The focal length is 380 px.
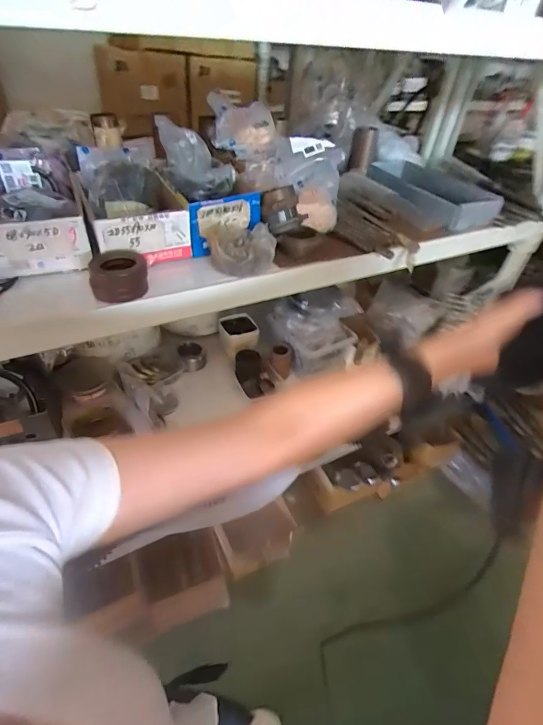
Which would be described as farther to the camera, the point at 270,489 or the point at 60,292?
the point at 270,489

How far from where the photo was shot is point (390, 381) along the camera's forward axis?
37.7 centimetres

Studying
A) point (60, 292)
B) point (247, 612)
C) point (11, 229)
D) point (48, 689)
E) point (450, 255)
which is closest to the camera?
point (48, 689)

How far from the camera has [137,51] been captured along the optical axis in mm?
1522

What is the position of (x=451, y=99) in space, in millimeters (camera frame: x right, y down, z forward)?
(521, -760, 1095)

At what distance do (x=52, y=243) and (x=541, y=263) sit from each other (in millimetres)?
1914

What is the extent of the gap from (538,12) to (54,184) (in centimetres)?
82.4

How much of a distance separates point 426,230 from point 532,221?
0.27 m

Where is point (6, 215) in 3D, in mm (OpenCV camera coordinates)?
(-391, -218, 560)

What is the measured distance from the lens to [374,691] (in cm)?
83.1

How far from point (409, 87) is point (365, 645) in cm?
252.0

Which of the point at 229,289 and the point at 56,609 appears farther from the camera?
the point at 229,289

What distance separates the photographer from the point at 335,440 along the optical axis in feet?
1.21

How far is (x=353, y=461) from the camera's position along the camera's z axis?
1.34m

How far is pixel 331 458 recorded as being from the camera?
128.5 centimetres

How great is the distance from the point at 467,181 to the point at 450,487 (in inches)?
45.24

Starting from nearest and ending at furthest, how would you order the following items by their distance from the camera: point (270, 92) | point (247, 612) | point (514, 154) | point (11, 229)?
point (11, 229), point (247, 612), point (514, 154), point (270, 92)

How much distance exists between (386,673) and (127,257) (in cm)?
101.6

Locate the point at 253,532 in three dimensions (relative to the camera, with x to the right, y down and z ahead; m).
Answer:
(-0.054, 0.494, 1.103)

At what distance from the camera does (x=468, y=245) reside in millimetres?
888

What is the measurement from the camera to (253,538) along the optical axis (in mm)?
1101

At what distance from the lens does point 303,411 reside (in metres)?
0.35

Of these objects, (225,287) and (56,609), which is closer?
(56,609)
